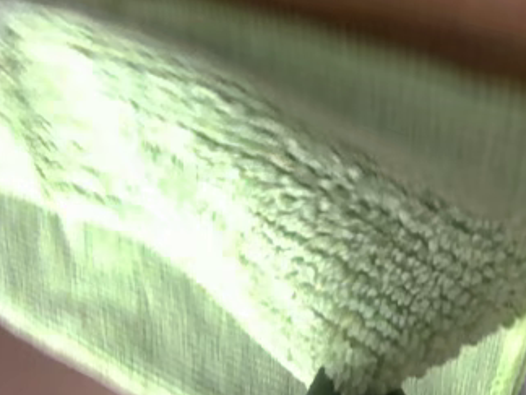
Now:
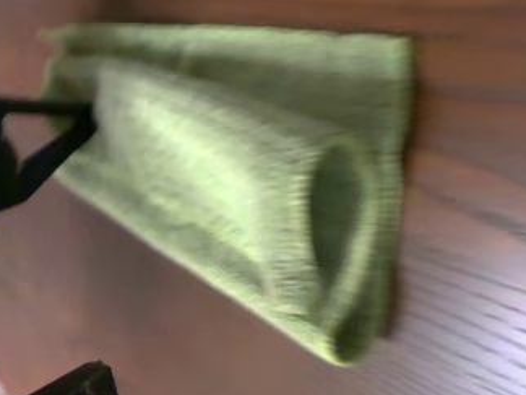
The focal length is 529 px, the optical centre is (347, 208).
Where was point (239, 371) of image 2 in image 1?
out of view
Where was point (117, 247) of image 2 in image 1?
out of view
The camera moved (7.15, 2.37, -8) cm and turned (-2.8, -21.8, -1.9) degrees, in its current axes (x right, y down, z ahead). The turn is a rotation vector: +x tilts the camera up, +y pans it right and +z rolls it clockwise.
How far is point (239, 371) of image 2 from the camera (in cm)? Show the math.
Same point in image 1: out of view, so can't triangulate
Estimated depth ≈ 27.9 cm
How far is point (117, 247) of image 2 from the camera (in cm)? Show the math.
Same point in image 1: out of view, so can't triangulate
Estimated depth ≈ 37.3 cm
